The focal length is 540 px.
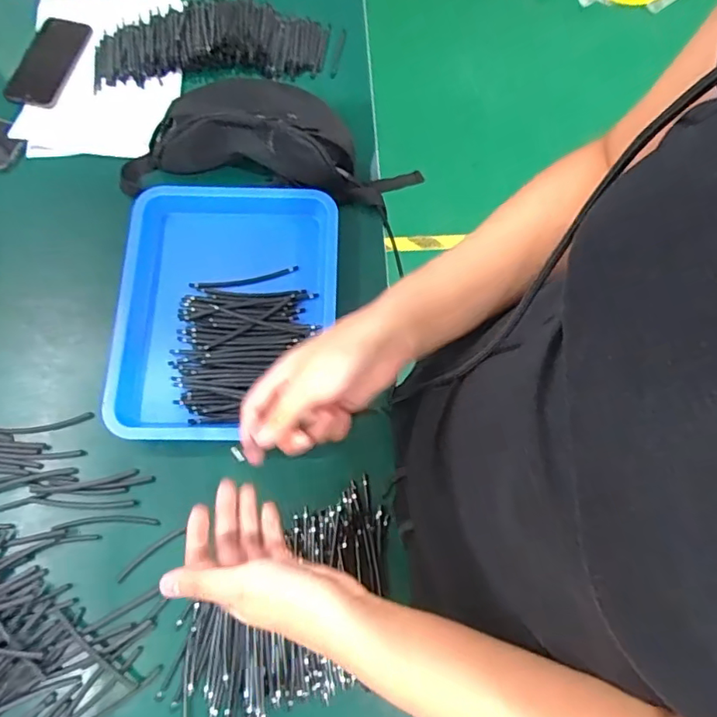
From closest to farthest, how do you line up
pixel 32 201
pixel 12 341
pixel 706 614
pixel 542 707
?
pixel 706 614, pixel 542 707, pixel 12 341, pixel 32 201

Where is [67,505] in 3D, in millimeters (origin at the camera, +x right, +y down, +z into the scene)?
(-331, 167, 609)

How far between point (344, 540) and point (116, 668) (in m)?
0.268

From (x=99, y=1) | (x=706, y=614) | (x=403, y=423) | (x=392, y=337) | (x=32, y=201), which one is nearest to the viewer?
(x=706, y=614)

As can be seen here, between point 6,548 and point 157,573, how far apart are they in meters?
0.169

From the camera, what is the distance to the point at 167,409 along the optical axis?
64.0 centimetres

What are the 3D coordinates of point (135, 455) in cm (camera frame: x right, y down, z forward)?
(-26.2, 11.4, 62.9)

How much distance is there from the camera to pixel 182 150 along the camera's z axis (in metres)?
0.702

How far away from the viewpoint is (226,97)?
0.724m

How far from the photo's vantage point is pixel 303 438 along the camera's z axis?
412 millimetres

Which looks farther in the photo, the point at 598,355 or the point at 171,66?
the point at 171,66

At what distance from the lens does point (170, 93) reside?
784mm

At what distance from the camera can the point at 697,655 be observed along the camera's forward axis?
0.530 ft

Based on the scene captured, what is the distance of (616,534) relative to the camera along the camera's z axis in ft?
0.621

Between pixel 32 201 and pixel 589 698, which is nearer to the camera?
pixel 589 698

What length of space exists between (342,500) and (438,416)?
0.241m

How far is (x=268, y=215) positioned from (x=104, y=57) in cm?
36.4

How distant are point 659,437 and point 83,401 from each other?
2.101ft

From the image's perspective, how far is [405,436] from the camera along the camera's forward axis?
44.4 centimetres

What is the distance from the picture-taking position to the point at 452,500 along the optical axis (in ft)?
1.258

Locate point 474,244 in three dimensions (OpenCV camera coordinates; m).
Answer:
(0.088, -0.087, 0.408)

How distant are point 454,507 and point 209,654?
1.159 feet

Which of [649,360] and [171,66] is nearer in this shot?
[649,360]
